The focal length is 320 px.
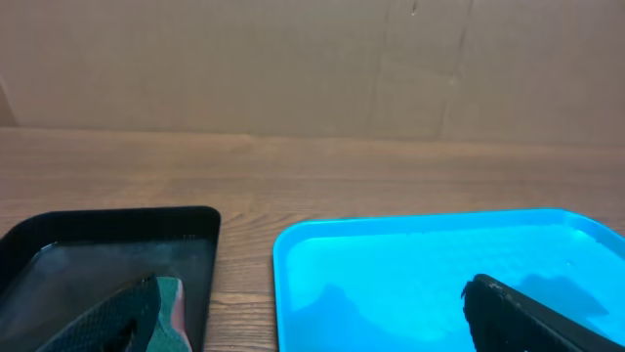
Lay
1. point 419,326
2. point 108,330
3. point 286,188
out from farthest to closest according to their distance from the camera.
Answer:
point 286,188, point 419,326, point 108,330

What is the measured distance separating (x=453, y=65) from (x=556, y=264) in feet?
1.277

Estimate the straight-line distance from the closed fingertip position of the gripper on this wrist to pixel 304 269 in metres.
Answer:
0.234

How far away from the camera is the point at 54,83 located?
1.845 ft

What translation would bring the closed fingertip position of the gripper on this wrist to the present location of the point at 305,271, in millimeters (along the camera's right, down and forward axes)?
(-8, 61, 224)

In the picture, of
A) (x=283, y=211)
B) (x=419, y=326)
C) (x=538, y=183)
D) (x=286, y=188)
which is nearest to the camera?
(x=419, y=326)

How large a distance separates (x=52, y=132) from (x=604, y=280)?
841 millimetres

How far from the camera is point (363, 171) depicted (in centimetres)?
51.2

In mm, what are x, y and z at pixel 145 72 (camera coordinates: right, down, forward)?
(-300, -186, 563)

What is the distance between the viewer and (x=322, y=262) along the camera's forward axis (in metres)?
0.331

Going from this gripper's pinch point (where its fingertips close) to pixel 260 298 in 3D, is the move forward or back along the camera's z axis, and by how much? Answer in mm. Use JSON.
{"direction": "forward", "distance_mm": 194}

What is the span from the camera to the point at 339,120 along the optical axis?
626 millimetres

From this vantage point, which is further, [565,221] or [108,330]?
[565,221]

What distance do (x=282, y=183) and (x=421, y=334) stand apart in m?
0.273

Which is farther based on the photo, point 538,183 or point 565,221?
point 538,183

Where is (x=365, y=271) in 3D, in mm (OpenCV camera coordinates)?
(53, 96, 324)

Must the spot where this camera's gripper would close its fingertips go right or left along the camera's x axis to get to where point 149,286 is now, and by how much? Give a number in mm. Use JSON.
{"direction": "left", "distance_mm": 46}

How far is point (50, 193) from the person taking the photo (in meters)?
0.411

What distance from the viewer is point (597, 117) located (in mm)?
656

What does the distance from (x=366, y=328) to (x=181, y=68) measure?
0.518 metres

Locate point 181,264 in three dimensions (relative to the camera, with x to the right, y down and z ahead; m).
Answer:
(-0.133, 0.087, 0.316)

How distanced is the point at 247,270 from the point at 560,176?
54.4 cm

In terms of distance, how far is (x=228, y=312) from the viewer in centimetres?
27.5

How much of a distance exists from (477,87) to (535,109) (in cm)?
14.2

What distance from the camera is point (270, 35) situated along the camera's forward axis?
1.789 feet

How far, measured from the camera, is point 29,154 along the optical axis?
0.497m

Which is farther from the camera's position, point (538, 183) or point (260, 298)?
point (538, 183)
